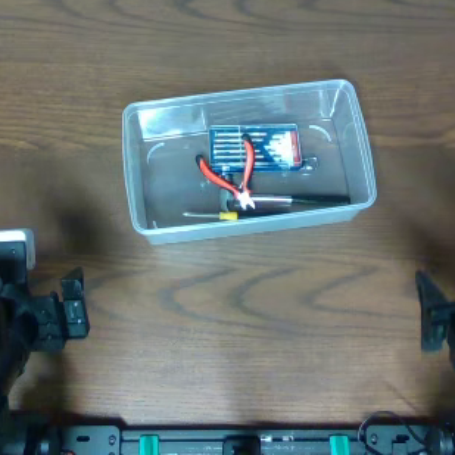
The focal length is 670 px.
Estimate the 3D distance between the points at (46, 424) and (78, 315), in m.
0.129
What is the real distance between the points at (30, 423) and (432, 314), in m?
0.418
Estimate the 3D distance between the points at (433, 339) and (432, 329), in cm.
1.4
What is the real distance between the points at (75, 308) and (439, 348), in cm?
36.1
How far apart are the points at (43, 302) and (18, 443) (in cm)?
15.2
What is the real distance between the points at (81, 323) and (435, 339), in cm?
34.8
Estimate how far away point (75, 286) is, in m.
0.679
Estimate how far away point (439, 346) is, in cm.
65.1
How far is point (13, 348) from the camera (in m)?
0.615
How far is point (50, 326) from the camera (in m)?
0.669
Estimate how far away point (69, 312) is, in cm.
68.5
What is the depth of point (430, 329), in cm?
62.8
